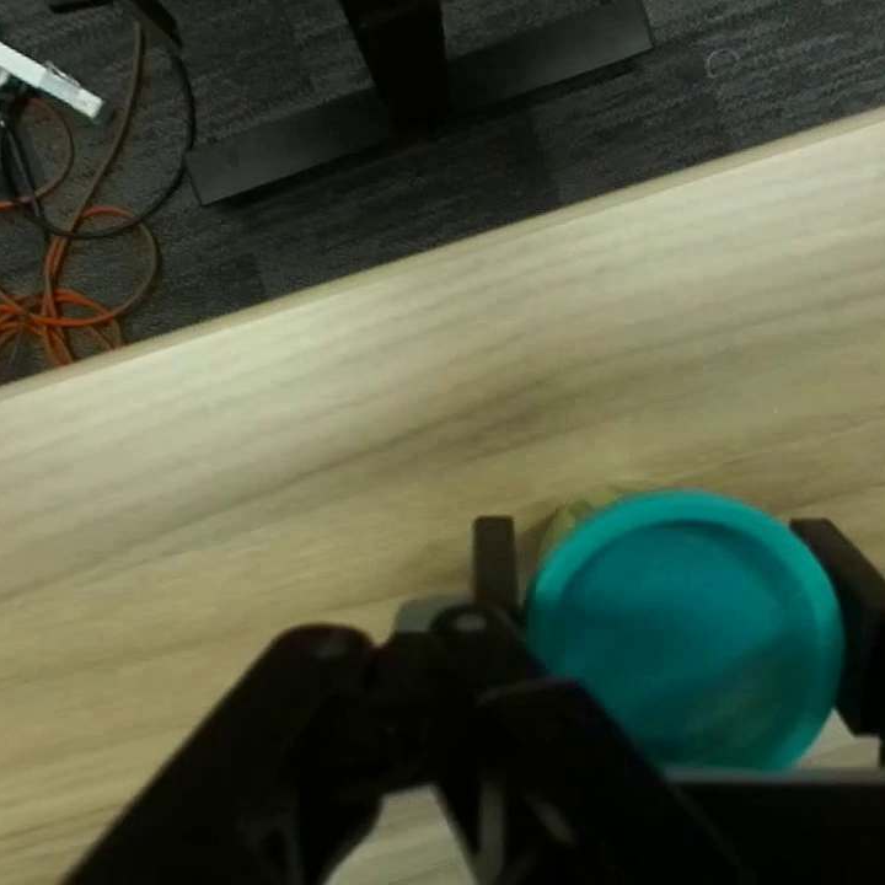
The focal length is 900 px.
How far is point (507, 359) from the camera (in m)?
0.19
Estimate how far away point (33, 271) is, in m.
1.24
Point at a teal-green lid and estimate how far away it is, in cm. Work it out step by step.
Pixel: (680, 610)
Edges: (582, 523), (818, 732)
Size in the image = √((818 − 582)² + (732 − 523)²) = 315 px
True size ≈ 5.0 cm
Depth = focal length × true size ÷ size in the image = 900 × 5.0 ÷ 315 = 14.3 cm
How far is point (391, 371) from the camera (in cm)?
18.7
